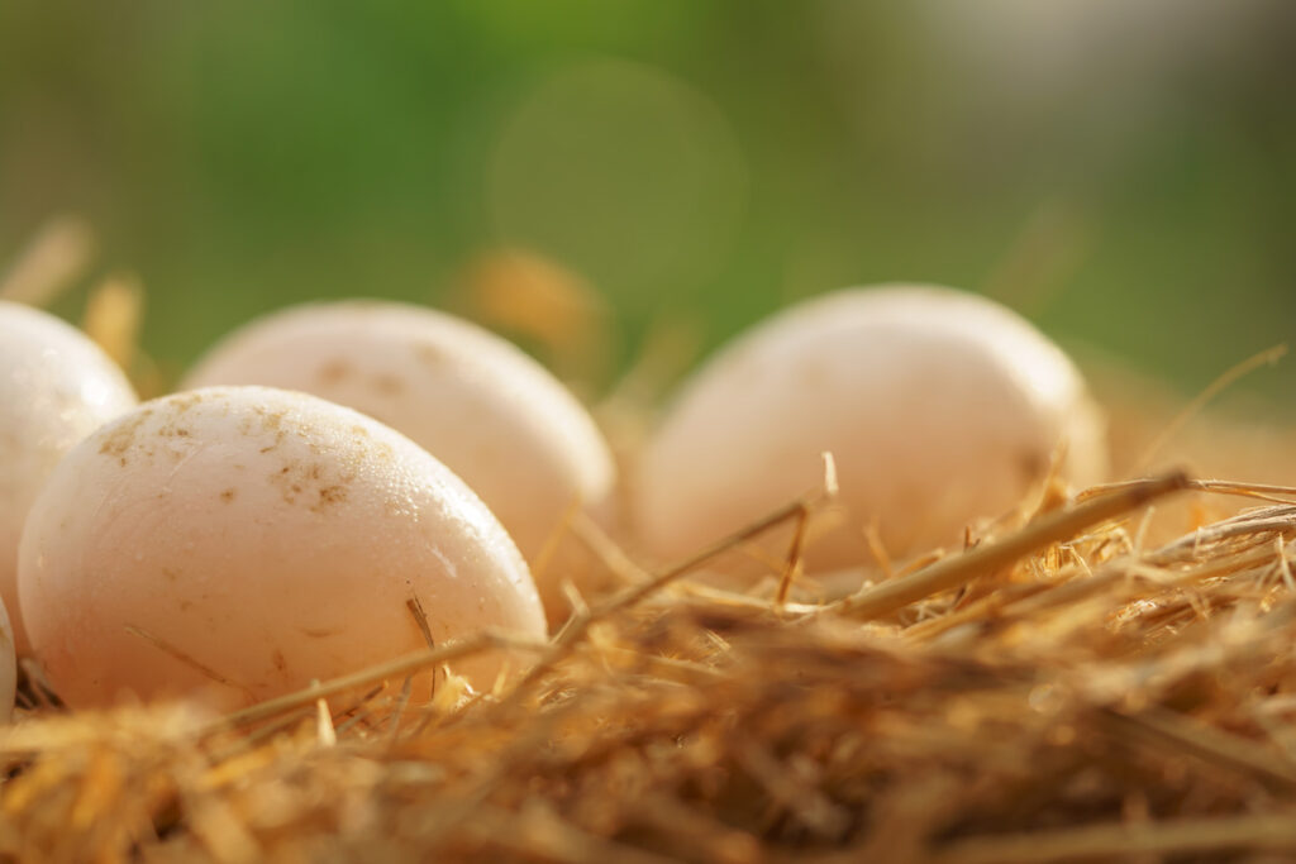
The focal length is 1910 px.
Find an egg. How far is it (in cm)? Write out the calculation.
Position in the image: (256, 554)
Endpoints: (22, 558), (517, 550)
Size in pixels = sqrt((517 - 22)^2 + (558 - 550)^2) = 495 px
Real size ≈ 5.4 cm
Depth = focal length * real size / size in pixels = 1910 * 5.4 / 495 = 20.8 cm
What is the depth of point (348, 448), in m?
0.216
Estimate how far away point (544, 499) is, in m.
0.275
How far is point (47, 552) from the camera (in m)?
0.212
